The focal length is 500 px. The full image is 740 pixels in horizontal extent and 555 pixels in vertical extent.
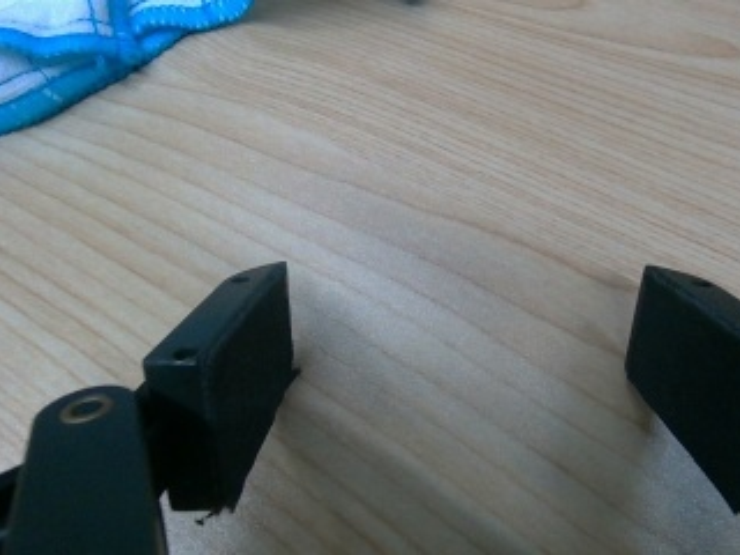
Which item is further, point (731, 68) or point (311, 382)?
point (731, 68)

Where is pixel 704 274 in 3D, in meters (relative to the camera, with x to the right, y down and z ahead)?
(0.076, -0.001, 0.108)

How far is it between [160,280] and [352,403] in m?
0.05

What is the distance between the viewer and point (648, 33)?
5.85 inches

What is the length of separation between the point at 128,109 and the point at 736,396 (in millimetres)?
156

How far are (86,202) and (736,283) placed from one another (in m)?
0.16

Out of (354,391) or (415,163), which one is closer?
(354,391)

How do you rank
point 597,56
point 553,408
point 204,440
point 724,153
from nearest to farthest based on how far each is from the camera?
point 204,440 < point 553,408 < point 724,153 < point 597,56

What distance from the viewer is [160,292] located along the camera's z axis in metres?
0.12

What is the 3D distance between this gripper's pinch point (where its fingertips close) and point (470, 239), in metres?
0.02

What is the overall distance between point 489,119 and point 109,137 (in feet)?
0.34

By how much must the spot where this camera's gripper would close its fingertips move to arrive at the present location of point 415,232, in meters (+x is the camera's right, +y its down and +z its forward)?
(-0.007, -0.017, 0.009)

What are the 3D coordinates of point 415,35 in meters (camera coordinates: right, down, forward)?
(0.014, -0.075, 0.154)

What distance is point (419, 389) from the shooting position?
4.00 inches

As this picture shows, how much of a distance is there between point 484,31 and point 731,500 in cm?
14.1

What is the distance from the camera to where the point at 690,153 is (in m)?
0.12

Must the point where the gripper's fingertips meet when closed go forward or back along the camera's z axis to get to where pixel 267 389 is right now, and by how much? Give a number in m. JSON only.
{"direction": "back", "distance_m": 0.028}

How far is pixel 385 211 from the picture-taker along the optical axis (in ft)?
0.41

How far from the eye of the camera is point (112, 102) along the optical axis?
0.15m

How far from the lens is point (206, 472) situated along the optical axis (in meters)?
0.07

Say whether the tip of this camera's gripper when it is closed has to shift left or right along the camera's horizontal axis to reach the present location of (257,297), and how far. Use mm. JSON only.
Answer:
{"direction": "left", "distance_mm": 36}

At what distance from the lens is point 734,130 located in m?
0.13

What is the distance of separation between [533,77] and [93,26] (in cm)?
12.3

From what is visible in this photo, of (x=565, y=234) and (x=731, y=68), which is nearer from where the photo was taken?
(x=565, y=234)

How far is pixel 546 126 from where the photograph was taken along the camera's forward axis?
13.3cm

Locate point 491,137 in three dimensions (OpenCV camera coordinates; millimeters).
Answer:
(33, -38, 132)

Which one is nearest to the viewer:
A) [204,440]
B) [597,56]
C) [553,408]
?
[204,440]
